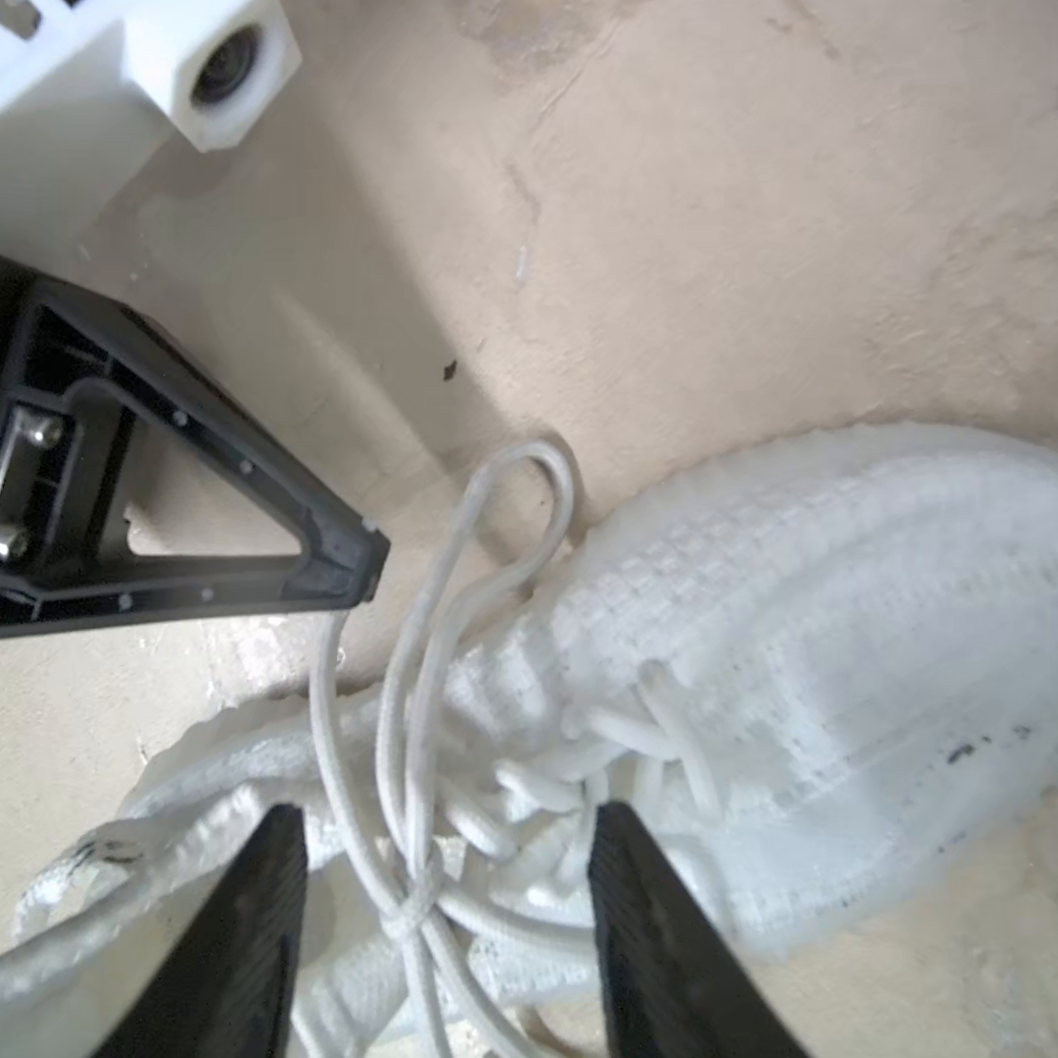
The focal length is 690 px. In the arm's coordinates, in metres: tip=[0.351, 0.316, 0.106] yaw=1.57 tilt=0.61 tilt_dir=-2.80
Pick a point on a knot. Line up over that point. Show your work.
Knot: at (401, 925)
Where the gripper would land: (488, 764)
Offset right in the image ≈ -0.012 m
Offset up in the image ≈ -0.021 m
Image right, in the arm's axes = (cos(yaw), sin(yaw)) = (cos(1.57), sin(1.57)) = (0.001, 1.000)
Image up, in the arm's axes = (-sin(yaw), cos(yaw)) = (-1.000, 0.001)
Move = offset right * image right + offset up * image up = -0.012 * (0.001, 1.000) + (-0.021) * (-1.000, 0.001) = (0.021, -0.012) m
New position = tip + move = (0.351, 0.316) + (0.021, -0.012) = (0.372, 0.304) m
Distance to move = sqrt(0.021^2 + (-0.012)^2) = 0.024 m
Lined up before the move (within 0.02 m)? 0.024 >= 0.02, so no
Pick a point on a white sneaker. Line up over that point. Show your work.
White sneaker: at (822, 658)
Where the gripper would land: (488, 764)
Offset right in the image ≈ 0.065 m
Offset up in the image ≈ 0.017 m
Image right, in the arm's axes = (cos(yaw), sin(yaw)) = (cos(1.57), sin(1.57)) = (0.001, 1.000)
Image up, in the arm's axes = (-sin(yaw), cos(yaw)) = (-1.000, 0.001)
Move = offset right * image right + offset up * image up = 0.065 * (0.001, 1.000) + 0.017 * (-1.000, 0.001) = (-0.017, 0.065) m
New position = tip + move = (0.351, 0.316) + (-0.017, 0.065) = (0.334, 0.381) m
Distance to move = sqrt((-0.017)^2 + 0.065^2) = 0.067 m
Lined up before the move (within 0.02 m)? 0.067 >= 0.02, so no
